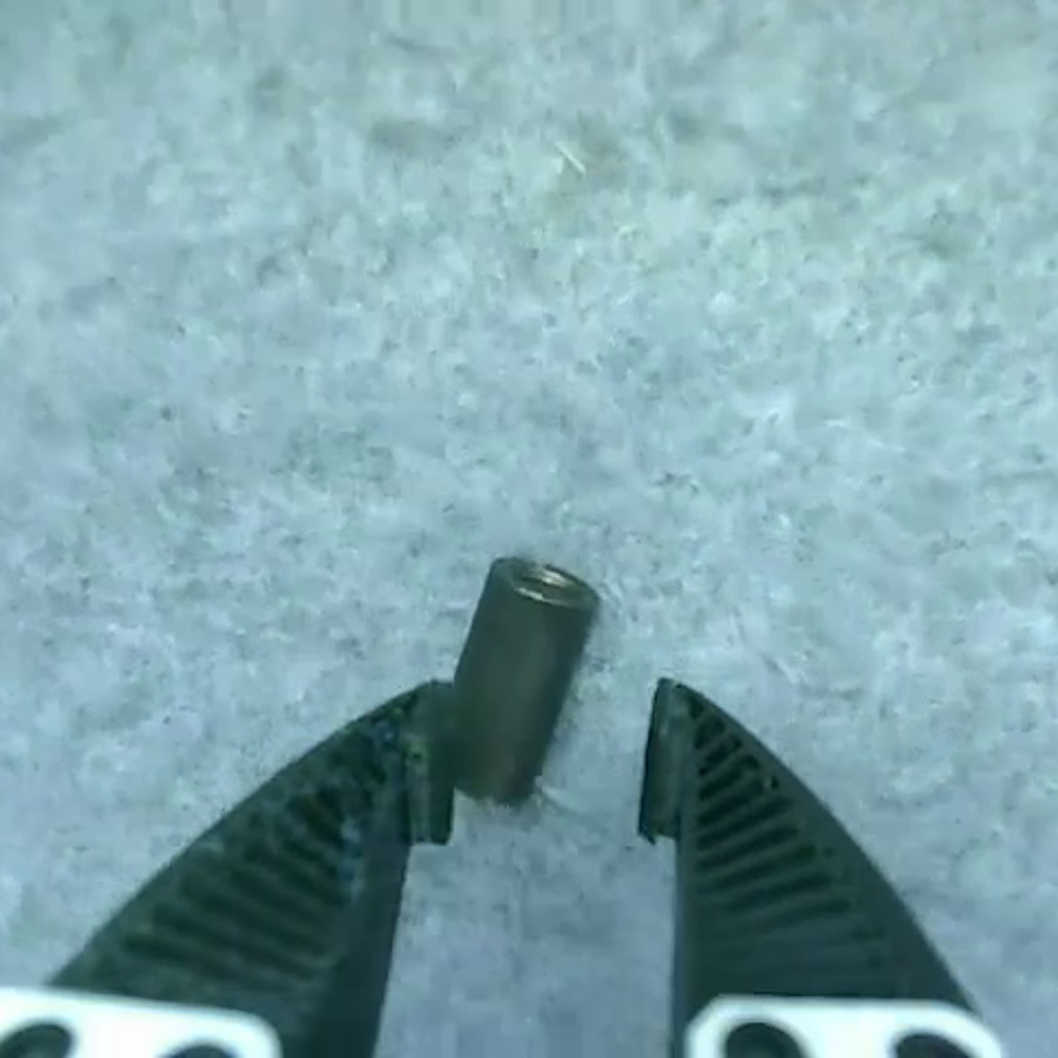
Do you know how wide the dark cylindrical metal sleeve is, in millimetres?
17mm
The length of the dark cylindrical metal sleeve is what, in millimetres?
37mm
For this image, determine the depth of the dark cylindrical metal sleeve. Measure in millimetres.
148mm
